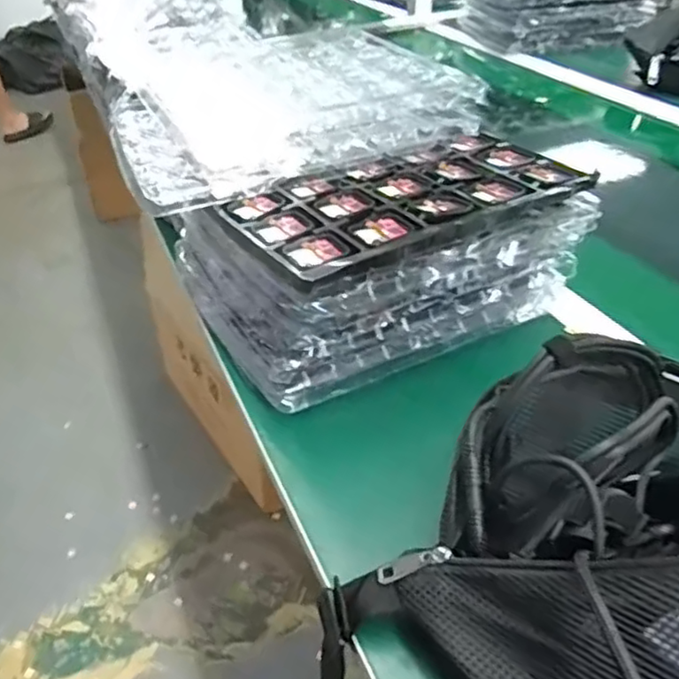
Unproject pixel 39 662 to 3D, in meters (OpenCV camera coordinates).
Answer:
(-0.523, 0.565, 1.027)

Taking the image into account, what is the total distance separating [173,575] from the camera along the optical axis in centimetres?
117.6

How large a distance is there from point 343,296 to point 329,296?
0.01 meters

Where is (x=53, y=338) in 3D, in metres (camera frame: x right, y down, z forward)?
(-0.833, -0.003, 1.759)

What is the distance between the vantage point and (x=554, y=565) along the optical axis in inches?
12.62

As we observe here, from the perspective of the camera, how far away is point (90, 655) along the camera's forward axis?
1045mm

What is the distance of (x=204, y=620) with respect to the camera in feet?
3.61

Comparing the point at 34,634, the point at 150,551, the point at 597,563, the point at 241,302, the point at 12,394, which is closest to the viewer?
the point at 597,563

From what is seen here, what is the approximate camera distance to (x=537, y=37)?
1.24 m

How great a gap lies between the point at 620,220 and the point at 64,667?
6.690 feet

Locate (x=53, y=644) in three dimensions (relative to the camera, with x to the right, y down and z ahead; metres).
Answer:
(-0.509, 0.545, 1.052)

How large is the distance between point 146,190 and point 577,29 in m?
1.04

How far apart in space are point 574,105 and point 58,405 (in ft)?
4.69

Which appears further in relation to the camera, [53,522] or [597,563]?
[53,522]

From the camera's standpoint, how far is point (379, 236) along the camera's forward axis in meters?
0.48

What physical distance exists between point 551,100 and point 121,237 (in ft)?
4.67

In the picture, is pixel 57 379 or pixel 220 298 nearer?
pixel 220 298

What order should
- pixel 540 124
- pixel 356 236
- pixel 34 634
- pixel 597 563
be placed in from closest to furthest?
pixel 597 563 < pixel 356 236 < pixel 34 634 < pixel 540 124

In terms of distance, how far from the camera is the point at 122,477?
134.9 centimetres

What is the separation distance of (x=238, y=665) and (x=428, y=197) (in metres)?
0.87

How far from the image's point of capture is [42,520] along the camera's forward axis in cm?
124.8

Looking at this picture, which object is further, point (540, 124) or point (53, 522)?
point (540, 124)

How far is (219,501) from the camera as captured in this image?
133.1 centimetres
